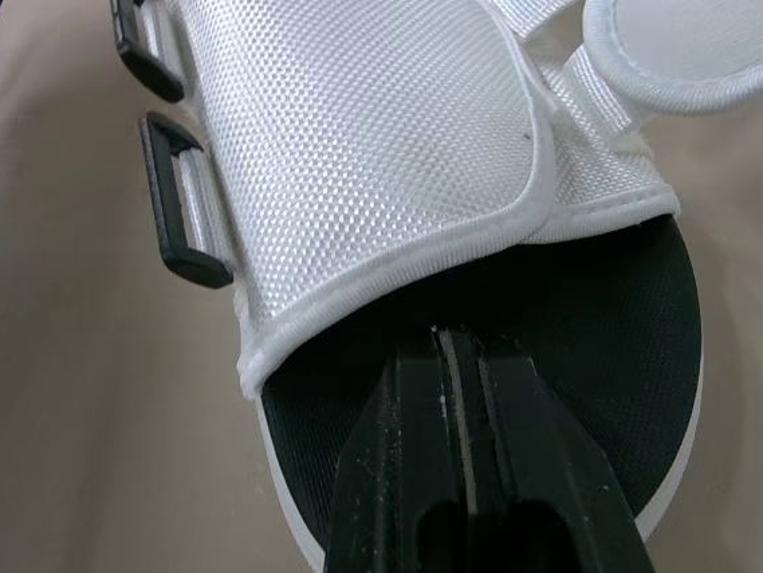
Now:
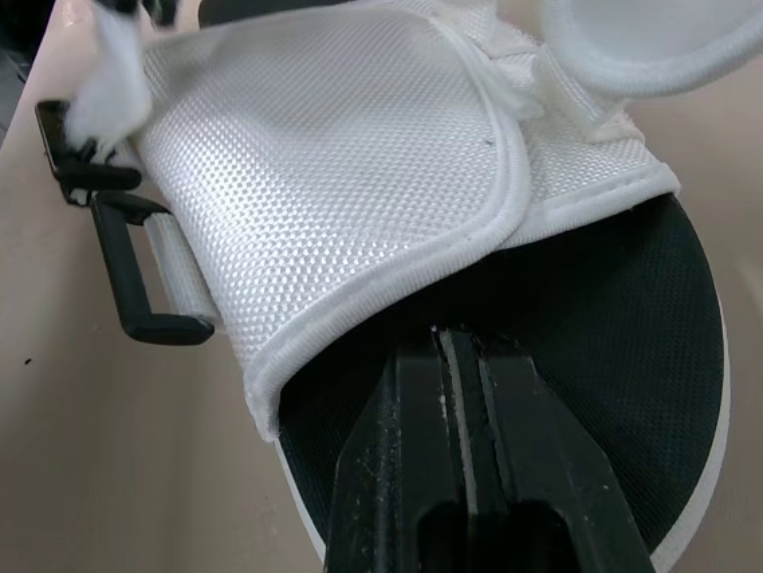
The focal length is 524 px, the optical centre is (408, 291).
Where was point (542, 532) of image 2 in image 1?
on the gripper
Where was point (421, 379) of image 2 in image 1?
on the gripper
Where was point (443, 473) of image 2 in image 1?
on the gripper
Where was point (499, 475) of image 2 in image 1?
on the gripper
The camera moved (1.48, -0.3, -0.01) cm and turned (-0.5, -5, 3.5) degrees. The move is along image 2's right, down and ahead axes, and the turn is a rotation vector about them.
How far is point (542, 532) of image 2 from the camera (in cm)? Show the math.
In image 1: it moves with the camera, so can't triangulate
Estimated depth: about 5.6 cm
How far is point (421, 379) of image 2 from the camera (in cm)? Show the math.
In image 1: it moves with the camera, so can't triangulate
Estimated depth: about 7.2 cm
